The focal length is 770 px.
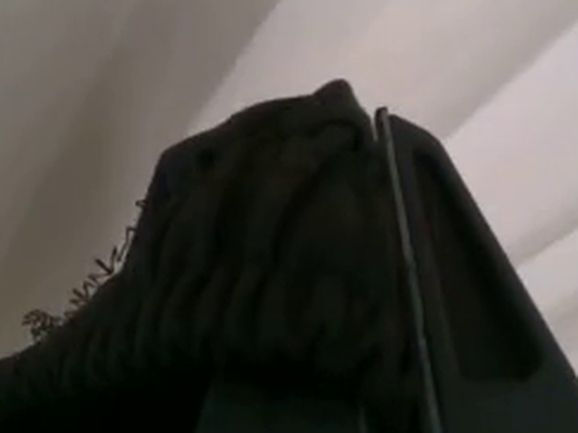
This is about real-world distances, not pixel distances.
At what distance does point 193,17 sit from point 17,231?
321mm

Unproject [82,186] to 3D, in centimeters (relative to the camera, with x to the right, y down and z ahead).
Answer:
(-17.8, -2.6, 66.9)

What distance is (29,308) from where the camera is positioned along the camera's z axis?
0.85 m

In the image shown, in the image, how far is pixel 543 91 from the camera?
585 mm

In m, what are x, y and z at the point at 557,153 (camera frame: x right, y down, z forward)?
(0.226, -0.053, 0.647)

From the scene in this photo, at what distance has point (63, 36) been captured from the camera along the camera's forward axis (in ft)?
1.72

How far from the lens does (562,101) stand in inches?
23.39

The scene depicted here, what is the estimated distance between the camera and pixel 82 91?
56.9 cm

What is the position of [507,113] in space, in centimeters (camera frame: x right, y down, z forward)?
(17.1, -8.1, 60.2)

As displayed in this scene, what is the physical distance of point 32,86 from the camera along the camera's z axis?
0.56m

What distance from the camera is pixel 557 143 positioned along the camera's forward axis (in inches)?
25.00

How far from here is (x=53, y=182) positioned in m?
0.66

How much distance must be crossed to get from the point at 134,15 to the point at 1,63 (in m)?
0.11

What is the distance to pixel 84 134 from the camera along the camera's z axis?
23.99 inches

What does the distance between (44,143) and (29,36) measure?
11.4cm
